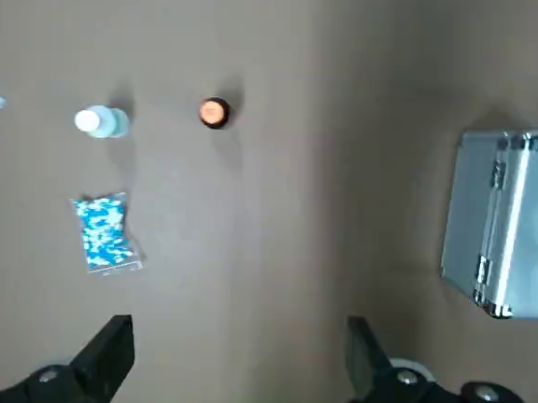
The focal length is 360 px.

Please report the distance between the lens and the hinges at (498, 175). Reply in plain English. The hinges at (498, 175) sits about 48.9cm away.
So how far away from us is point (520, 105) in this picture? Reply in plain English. Looks like 58.8cm.
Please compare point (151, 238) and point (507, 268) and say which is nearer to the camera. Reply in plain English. Point (507, 268).
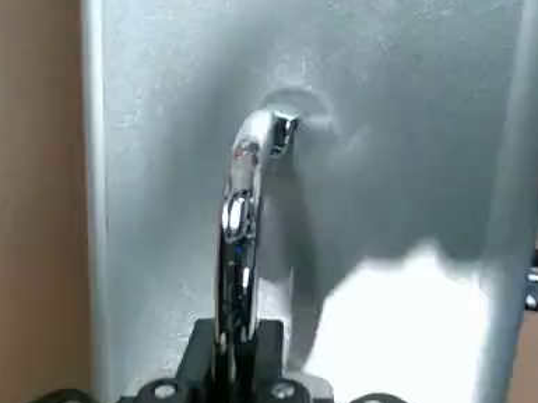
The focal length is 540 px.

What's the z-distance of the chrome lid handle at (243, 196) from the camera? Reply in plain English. The chrome lid handle at (243, 196) sits about 12.6cm away.
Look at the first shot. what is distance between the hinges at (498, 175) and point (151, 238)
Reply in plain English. I'd say 53.3cm.
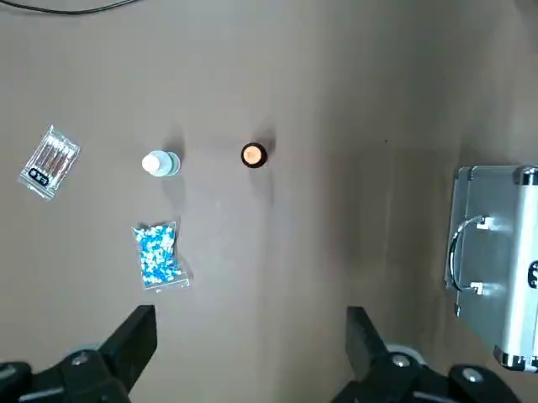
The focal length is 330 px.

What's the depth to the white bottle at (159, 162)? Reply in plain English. It's 54.7cm away.
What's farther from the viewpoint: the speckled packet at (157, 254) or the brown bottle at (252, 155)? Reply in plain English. The more distant is the speckled packet.
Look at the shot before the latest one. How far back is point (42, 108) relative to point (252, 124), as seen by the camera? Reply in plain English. Close to 21.0cm.
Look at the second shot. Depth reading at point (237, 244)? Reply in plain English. The camera is 12.5cm from point (237, 244).
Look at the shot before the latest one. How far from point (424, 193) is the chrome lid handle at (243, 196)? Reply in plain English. I'd say 5.5cm.
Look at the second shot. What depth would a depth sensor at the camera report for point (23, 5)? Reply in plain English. Approximately 33.3cm.
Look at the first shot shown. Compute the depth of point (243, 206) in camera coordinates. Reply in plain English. Around 61.0cm.
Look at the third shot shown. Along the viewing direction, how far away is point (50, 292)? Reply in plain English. The depth is 67.2cm.
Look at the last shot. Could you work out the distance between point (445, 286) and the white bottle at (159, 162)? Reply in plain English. Just about 60.6cm.
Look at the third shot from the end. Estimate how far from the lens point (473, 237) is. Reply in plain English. Around 54.2cm.
